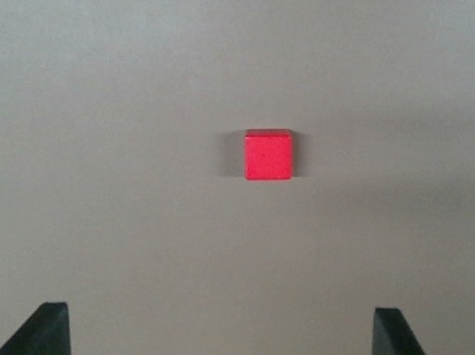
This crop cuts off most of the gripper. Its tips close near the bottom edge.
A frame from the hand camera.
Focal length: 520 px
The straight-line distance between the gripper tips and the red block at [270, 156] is 39.9 cm.
